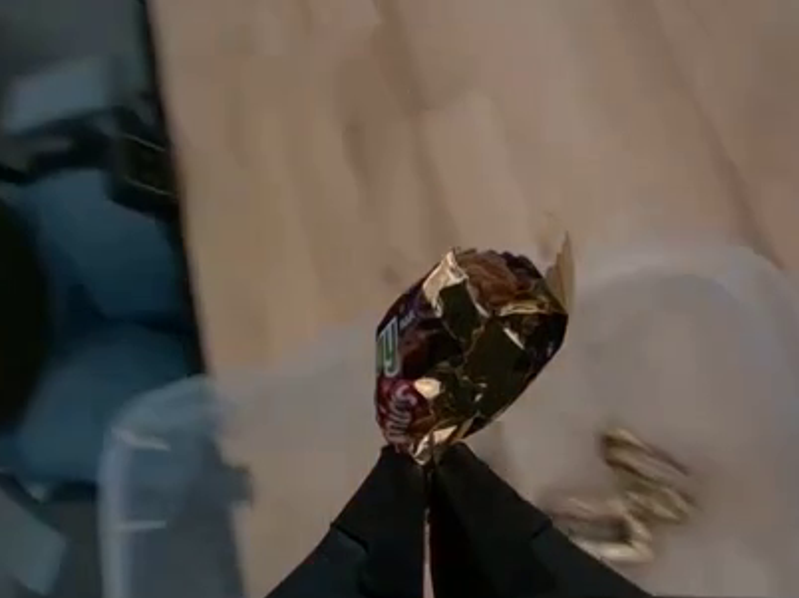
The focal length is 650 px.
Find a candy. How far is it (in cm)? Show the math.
Position in the image: (472, 330)
Endpoints: (417, 283), (524, 389)
Size in the image = sqrt((524 - 417)^2 + (389 - 283)^2) = 151 px
Physical size ≈ 2.3 cm
Distance = focal length * physical size / size in the image = 650 * 2.3 / 151 = 9.9 cm
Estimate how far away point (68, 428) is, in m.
0.851
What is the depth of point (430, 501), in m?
0.086
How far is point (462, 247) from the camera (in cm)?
35.7
